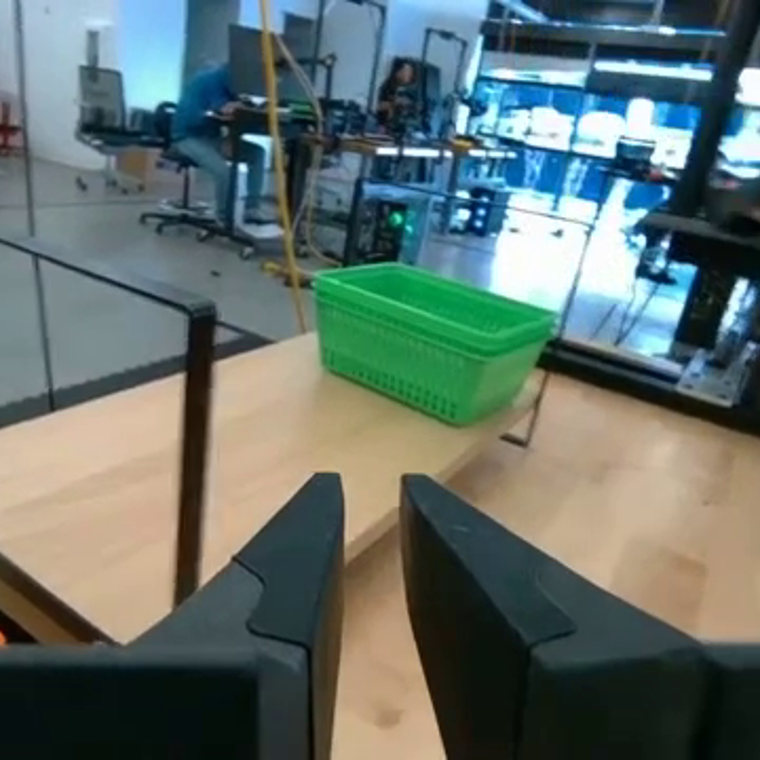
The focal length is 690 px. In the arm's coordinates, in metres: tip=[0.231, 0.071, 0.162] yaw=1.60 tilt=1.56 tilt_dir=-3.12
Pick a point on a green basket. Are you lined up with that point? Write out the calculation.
Green basket: at (429, 340)
Where the gripper would land if lowered vertically: below the picture
Offset right in the picture ≈ 0.081 m
Offset up in the picture ≈ 0.351 m
Picture right, in the arm's axes = (cos(yaw), sin(yaw)) = (cos(1.60), sin(1.60)) = (-0.029, 1.000)
Picture up, in the arm's axes = (-sin(yaw), cos(yaw)) = (-1.000, -0.029)
Move = offset right × picture right + offset up × picture up = 0.081 × (-0.029, 1.000) + 0.351 × (-1.000, -0.029) = (-0.353, 0.071) m
Goal = tip + move = (0.231, 0.071) + (-0.353, 0.071) = (-0.122, 0.142) m
Length of the move = √((-0.353)² + 0.071²) = 0.360 m
Lined up (within 0.02 m)? 0.360 ≥ 0.02, so no
